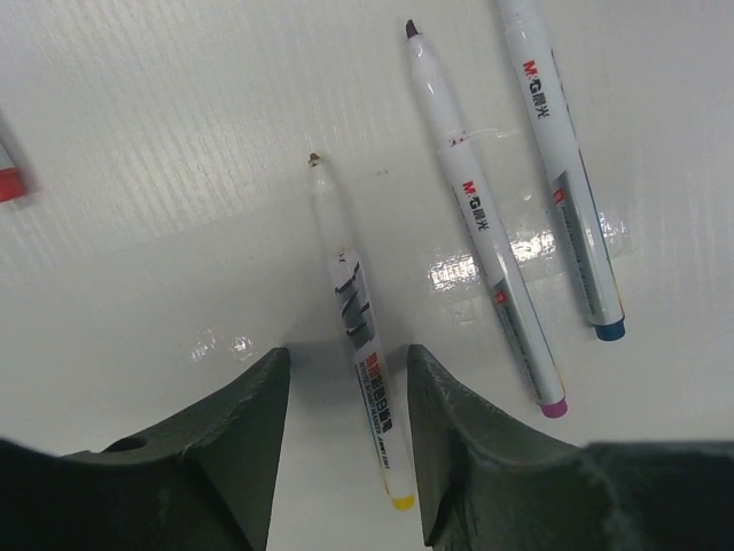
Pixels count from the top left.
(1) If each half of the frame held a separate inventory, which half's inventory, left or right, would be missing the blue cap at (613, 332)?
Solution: left
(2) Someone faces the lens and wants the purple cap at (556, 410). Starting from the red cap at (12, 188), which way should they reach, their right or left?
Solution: left
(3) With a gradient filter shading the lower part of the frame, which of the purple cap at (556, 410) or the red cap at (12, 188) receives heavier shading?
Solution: the purple cap
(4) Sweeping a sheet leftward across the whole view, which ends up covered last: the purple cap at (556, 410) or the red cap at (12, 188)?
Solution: the red cap
